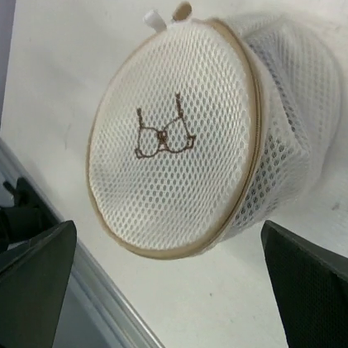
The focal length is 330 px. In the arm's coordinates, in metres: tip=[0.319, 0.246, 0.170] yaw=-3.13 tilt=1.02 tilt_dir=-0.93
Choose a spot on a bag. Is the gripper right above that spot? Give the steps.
Bag: pixel (176, 134)
Going straight down, the gripper lands at: (221, 202)
Gap right in the image ≈ -0.040 m
Gap up in the image ≈ 0.037 m
Image right, in the arm's axes = (cos(yaw), sin(yaw)) = (cos(-3.13), sin(-3.13)) = (-1.000, -0.012)
Image up, in the arm's axes = (-sin(yaw), cos(yaw)) = (0.012, -1.000)
Move = gap right * image right + gap up * image up = -0.040 * (-1.000, -0.012) + 0.037 * (0.012, -1.000) = (0.040, -0.037) m
Goal = tip + move = (0.319, 0.246) + (0.040, -0.037) = (0.359, 0.209) m
Distance to move = sqrt(0.040^2 + (-0.037)^2) = 0.054 m
Lined up (within 0.02 m)? 0.054 >= 0.02, so no
